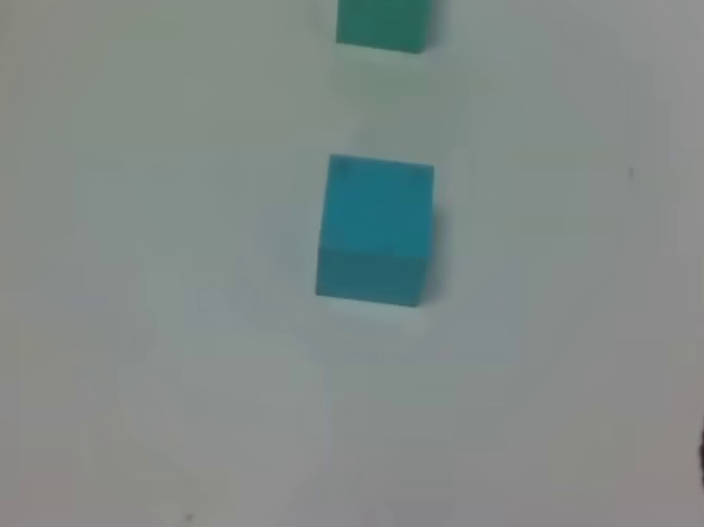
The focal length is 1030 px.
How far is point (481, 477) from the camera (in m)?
0.367
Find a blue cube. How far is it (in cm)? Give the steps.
Location: (379, 201)
Endpoints: (369, 299), (385, 162)
Span in the image = sqrt((385 - 369)^2 + (299 - 162)^2) = 138 px
Real span ≈ 5.4 cm
Depth = focal length * real span / span in the image = 1030 * 5.4 / 138 = 40.3 cm
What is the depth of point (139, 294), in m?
0.407
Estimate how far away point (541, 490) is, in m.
0.365
